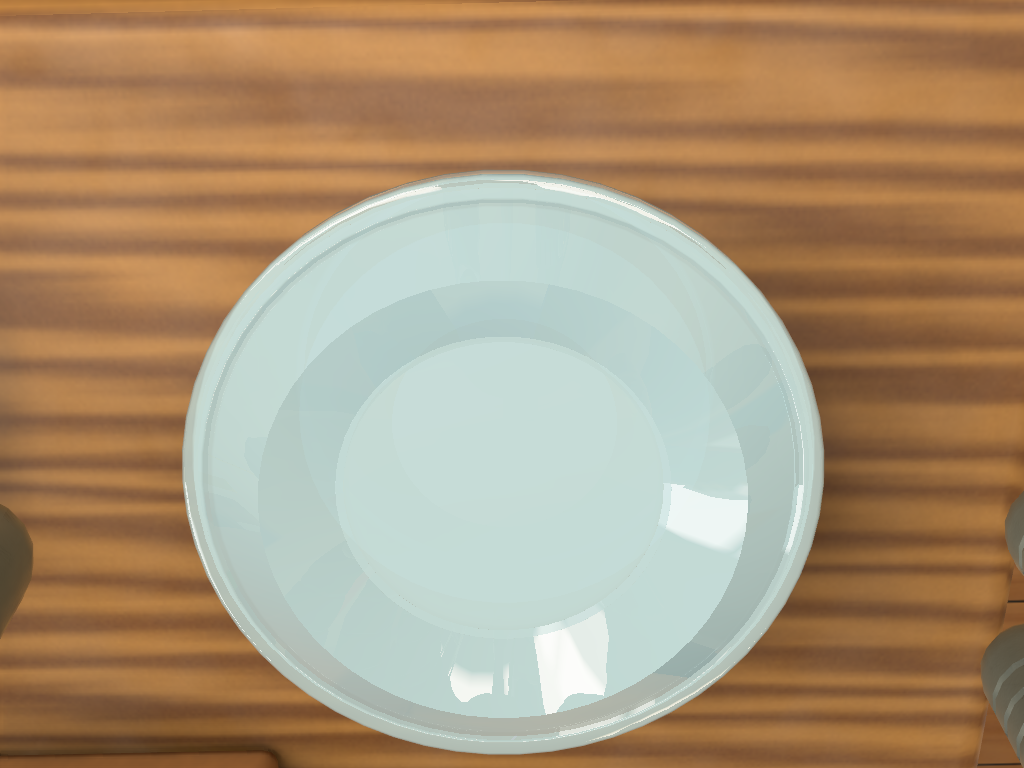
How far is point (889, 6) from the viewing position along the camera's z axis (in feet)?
0.858

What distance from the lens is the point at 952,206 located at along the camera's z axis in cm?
28.0

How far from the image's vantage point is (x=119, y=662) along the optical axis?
0.336m

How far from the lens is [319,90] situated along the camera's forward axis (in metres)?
0.268

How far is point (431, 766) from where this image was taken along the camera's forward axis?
1.155 ft

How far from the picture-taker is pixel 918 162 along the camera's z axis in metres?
0.275

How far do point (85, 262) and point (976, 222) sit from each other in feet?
0.890

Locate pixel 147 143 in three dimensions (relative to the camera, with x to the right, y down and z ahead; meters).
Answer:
(-0.107, -0.071, 0.273)

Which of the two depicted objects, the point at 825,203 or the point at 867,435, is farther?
the point at 867,435

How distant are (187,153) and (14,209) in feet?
0.185

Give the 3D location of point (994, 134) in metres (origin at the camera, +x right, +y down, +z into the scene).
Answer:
(0.141, -0.073, 0.272)

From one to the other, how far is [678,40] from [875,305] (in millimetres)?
102

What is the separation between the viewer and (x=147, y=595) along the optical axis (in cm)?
32.6

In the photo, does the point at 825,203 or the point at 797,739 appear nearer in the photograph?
the point at 825,203

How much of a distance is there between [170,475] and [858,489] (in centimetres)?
23.0

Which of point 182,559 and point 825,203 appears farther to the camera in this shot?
point 182,559

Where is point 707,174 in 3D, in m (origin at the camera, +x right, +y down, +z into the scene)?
(0.058, -0.062, 0.276)

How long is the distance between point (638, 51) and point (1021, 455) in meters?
0.184

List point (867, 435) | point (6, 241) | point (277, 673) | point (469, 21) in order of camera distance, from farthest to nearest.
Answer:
point (277, 673)
point (867, 435)
point (6, 241)
point (469, 21)

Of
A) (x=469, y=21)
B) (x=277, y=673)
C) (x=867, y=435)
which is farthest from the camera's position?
(x=277, y=673)

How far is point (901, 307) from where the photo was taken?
290mm

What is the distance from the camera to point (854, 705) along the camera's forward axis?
343mm

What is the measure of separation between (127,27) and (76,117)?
3.0cm
